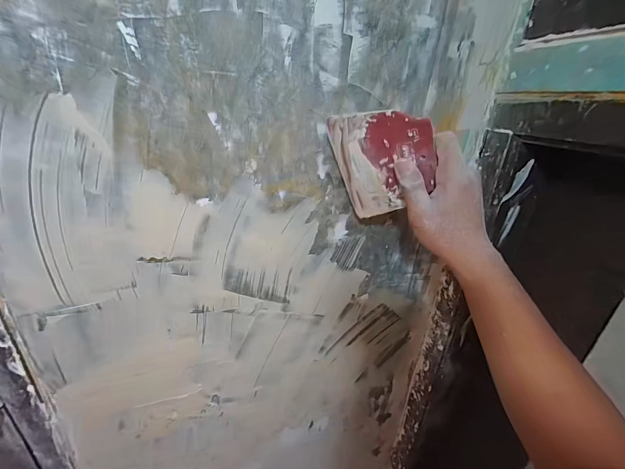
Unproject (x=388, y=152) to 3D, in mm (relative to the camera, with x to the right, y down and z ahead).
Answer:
(78, -84, 302)

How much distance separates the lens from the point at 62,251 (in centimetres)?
29.7

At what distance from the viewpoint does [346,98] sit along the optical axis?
33.0cm

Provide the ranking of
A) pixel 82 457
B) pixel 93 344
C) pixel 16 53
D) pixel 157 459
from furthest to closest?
1. pixel 157 459
2. pixel 82 457
3. pixel 93 344
4. pixel 16 53

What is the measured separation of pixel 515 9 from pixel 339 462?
2.756 ft

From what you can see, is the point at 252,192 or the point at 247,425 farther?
the point at 247,425

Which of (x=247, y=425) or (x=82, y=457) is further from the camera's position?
(x=247, y=425)

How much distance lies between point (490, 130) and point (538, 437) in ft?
1.168

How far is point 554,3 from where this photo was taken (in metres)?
0.316

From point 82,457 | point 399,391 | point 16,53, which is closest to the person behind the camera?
point 16,53

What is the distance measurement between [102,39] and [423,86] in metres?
0.326

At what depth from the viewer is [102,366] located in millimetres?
361

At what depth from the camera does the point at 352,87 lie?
32.7 cm

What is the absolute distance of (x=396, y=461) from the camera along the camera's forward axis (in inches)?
27.51

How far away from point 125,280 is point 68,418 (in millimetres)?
212

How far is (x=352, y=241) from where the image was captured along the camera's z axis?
0.418m

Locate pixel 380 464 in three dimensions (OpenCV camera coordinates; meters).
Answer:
(0.169, 0.572, 0.730)

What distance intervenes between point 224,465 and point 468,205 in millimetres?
581

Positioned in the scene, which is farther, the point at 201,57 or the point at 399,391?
the point at 399,391

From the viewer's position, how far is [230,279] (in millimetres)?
374

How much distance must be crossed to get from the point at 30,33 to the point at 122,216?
15.7 cm

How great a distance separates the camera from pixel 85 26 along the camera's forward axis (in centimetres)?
23.6

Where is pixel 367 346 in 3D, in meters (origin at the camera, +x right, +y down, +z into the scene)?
(0.097, 0.197, 0.517)
